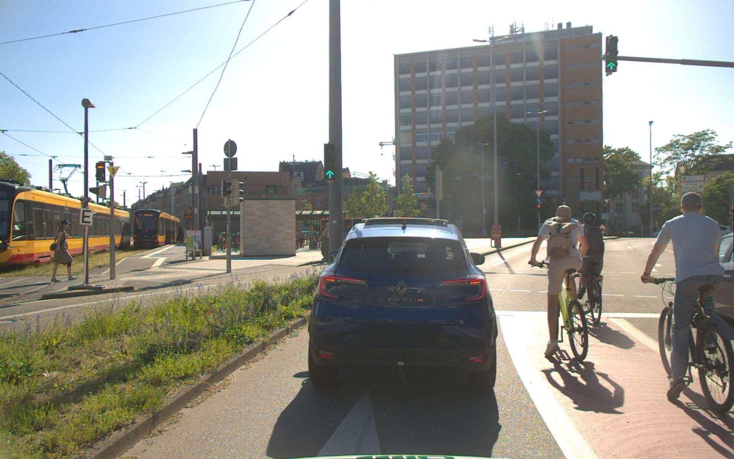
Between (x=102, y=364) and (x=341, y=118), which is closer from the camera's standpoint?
(x=102, y=364)

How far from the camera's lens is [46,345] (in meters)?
6.72

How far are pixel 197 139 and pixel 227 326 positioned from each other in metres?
30.6

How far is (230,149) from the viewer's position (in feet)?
73.3

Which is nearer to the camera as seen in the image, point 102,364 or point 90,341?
point 102,364

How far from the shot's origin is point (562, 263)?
7.40m

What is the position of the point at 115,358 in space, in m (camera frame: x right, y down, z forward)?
(-2.65, 1.31, 6.35)

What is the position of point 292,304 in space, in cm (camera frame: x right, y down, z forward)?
(-126, 117, 965)

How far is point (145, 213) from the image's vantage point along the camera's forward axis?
54343mm

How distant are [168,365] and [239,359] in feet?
3.39

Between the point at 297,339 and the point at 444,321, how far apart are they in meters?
3.52

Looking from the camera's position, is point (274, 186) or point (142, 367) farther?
point (274, 186)

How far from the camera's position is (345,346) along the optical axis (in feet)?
17.5

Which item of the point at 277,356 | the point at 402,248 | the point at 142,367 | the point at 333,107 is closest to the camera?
the point at 402,248

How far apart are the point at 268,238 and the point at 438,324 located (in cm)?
2760

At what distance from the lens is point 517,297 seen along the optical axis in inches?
528

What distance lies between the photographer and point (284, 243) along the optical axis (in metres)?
32.5

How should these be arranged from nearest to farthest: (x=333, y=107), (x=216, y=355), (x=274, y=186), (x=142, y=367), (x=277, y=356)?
(x=142, y=367) < (x=216, y=355) < (x=277, y=356) < (x=333, y=107) < (x=274, y=186)

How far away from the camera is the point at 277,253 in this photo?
106 ft

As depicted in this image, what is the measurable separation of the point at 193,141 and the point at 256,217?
7774mm

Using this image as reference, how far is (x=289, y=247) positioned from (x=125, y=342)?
82.9 feet

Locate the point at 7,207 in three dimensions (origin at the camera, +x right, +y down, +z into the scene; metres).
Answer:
(-14.37, -0.71, 24.28)

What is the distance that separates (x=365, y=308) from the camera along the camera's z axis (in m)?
5.37
